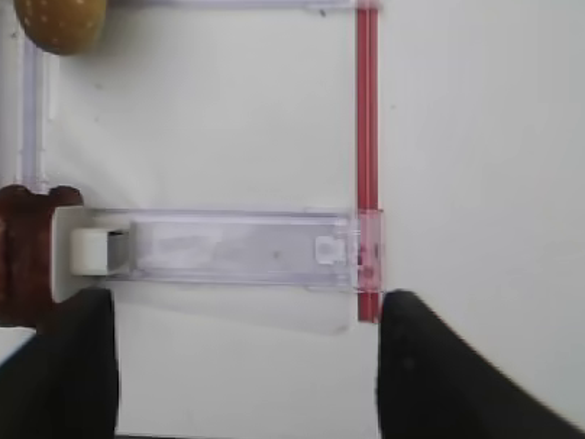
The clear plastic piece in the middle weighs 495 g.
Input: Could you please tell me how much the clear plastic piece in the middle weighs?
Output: The clear plastic piece in the middle weighs 495 g.
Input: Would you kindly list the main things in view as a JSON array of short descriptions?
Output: ["clear plastic pieces", "red strip", "rounded golden-brown object", "dark reddish-brown object", "small white block", "white surface", "dark gripper jaws"]
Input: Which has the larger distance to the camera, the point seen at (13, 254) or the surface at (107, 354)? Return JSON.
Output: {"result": "point seen at (13, 254)"}
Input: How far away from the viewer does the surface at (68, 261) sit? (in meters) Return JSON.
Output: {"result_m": 0.295}
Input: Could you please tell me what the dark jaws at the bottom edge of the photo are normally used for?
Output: Gripping and picking up objects
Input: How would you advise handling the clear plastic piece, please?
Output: Grip it gently by its edges
